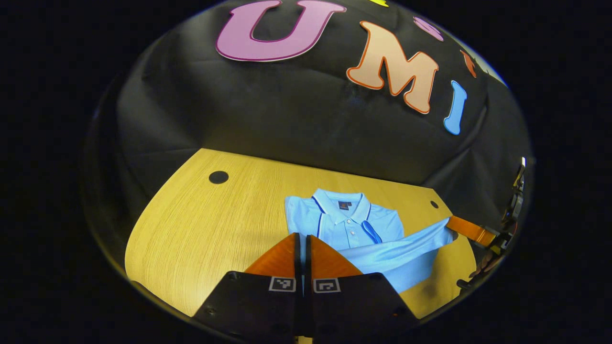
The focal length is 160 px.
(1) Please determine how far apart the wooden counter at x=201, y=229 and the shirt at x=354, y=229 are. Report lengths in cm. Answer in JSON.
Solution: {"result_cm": 30.6}
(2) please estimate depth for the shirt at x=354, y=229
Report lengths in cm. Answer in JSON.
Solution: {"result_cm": 29.7}
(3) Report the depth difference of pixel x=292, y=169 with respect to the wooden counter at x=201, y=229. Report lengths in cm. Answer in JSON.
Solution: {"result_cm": 22.8}
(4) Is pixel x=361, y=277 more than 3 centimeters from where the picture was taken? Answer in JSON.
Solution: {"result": true}
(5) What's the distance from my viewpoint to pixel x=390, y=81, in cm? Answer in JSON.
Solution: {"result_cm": 28.8}
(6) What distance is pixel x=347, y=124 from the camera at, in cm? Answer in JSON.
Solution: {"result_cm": 37.8}
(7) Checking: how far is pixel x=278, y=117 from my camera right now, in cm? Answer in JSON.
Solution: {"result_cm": 35.3}
